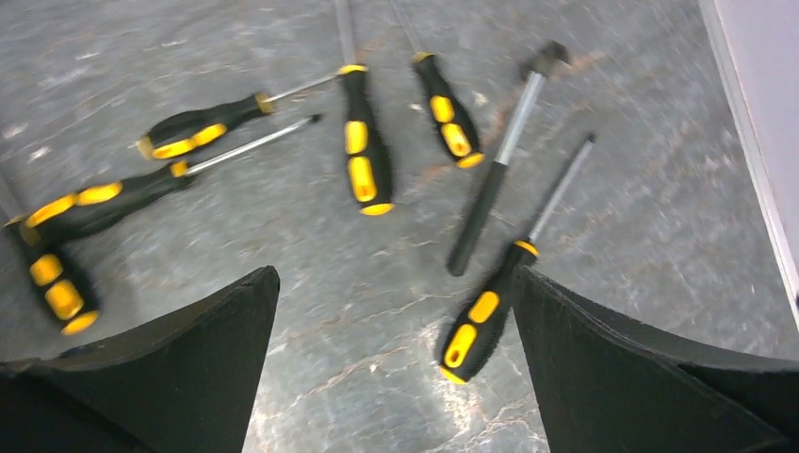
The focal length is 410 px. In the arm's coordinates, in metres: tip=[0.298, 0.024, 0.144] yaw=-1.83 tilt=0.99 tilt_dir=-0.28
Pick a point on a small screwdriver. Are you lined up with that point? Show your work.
Small screwdriver: pixel (192, 127)
Going straight down, the gripper lands at: (391, 273)
Offset right in the picture ≈ -0.131 m
Offset up in the picture ≈ 0.095 m
Picture right, in the arm's axes = (cos(yaw), sin(yaw)) = (cos(-1.83), sin(-1.83)) = (-0.256, -0.967)
Picture up, in the arm's axes = (-sin(yaw), cos(yaw)) = (0.967, -0.256)
Move = offset right · picture right + offset up · picture up = -0.131 · (-0.256, -0.967) + 0.095 · (0.967, -0.256) = (0.125, 0.102) m
Goal = tip + move = (0.298, 0.024) + (0.125, 0.102) = (0.423, 0.126) m
Length of the move = √(0.125² + 0.102²) = 0.161 m
Lined up (within 0.02 m)? 0.161 ≥ 0.02, so no
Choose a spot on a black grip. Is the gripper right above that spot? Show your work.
Black grip: pixel (464, 245)
Going straight down, the gripper lands at: (391, 273)
Offset right in the picture ≈ 0.049 m
Offset up in the picture ≈ 0.018 m
Picture right, in the arm's axes = (cos(yaw), sin(yaw)) = (cos(-1.83), sin(-1.83)) = (-0.256, -0.967)
Picture up, in the arm's axes = (-sin(yaw), cos(yaw)) = (0.967, -0.256)
Move = offset right · picture right + offset up · picture up = 0.049 · (-0.256, -0.967) + 0.018 · (0.967, -0.256) = (0.005, -0.052) m
Goal = tip + move = (0.298, 0.024) + (0.005, -0.052) = (0.303, -0.028) m
Length of the move = √(0.005² + (-0.052)²) = 0.052 m
Lined up (within 0.02 m)? 0.052 ≥ 0.02, so no
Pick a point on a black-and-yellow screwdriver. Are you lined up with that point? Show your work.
Black-and-yellow screwdriver: pixel (475, 330)
Going straight down, the gripper lands at: (391, 273)
Offset right in the picture ≈ 0.052 m
Offset up in the picture ≈ -0.036 m
Picture right, in the arm's axes = (cos(yaw), sin(yaw)) = (cos(-1.83), sin(-1.83)) = (-0.256, -0.967)
Picture up, in the arm's axes = (-sin(yaw), cos(yaw)) = (0.967, -0.256)
Move = offset right · picture right + offset up · picture up = 0.052 · (-0.256, -0.967) + (-0.036) · (0.967, -0.256) = (-0.048, -0.041) m
Goal = tip + move = (0.298, 0.024) + (-0.048, -0.041) = (0.250, -0.017) m
Length of the move = √((-0.048)² + (-0.041)²) = 0.063 m
Lined up (within 0.02 m)? 0.063 ≥ 0.02, so no
